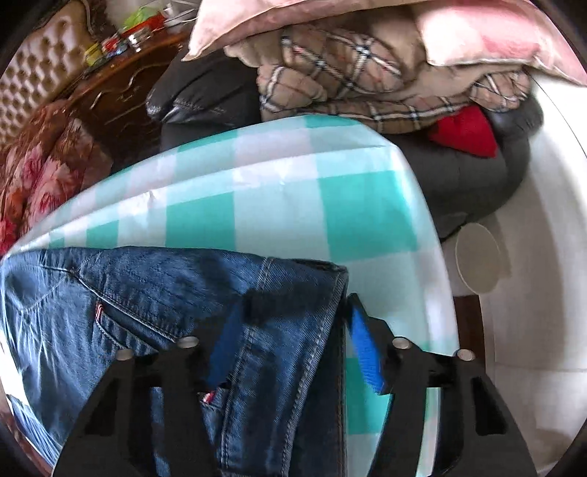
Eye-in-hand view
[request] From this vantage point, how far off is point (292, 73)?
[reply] about 22.2 centimetres
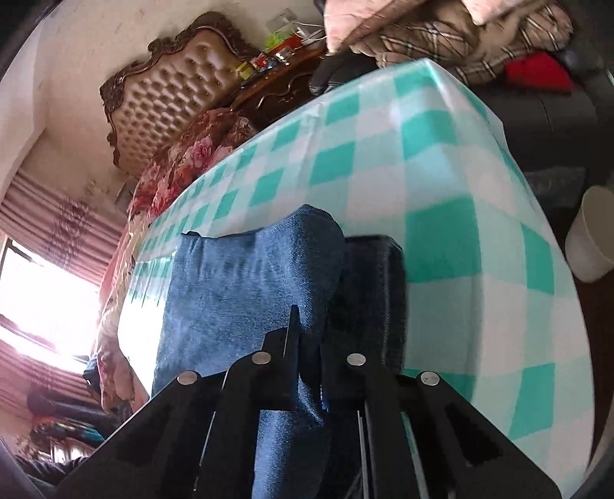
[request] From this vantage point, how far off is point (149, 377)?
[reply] about 38.2 centimetres
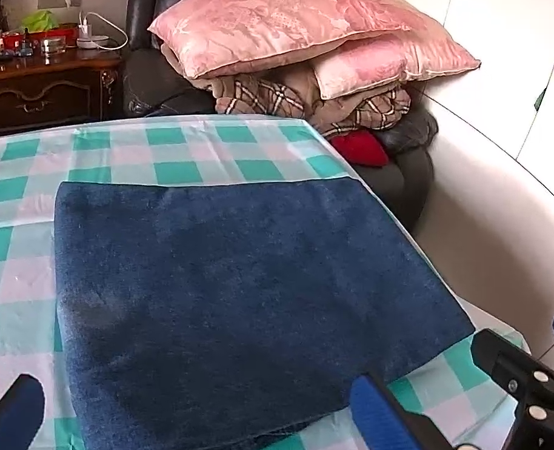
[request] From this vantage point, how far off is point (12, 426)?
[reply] about 6.8 centimetres
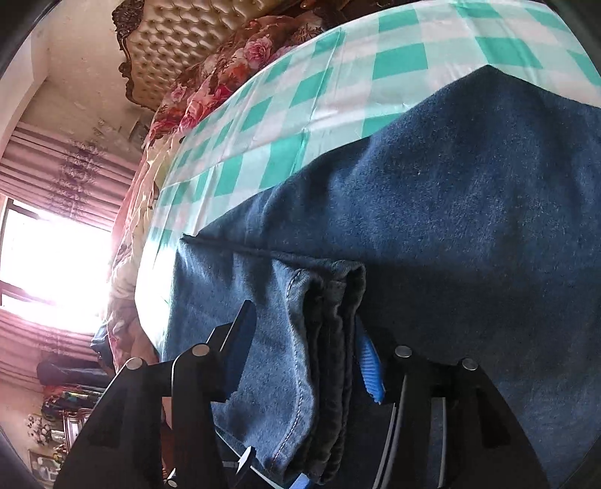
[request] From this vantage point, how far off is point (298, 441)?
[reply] about 9.7 centimetres
